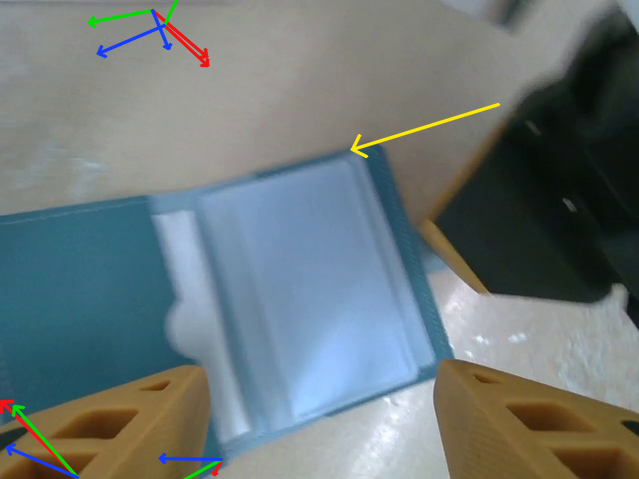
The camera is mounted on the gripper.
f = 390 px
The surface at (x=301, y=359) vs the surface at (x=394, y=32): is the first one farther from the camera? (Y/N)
N.
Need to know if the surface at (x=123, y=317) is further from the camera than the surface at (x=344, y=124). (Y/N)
N.
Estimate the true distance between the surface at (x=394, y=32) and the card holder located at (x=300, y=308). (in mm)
140
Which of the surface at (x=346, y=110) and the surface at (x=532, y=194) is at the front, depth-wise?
surface at (x=532, y=194)
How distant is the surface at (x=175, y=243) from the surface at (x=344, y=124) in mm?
91
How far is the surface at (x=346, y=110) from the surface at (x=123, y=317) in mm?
129
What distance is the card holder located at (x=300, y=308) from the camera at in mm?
162
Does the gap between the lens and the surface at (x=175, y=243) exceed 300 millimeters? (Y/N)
N.
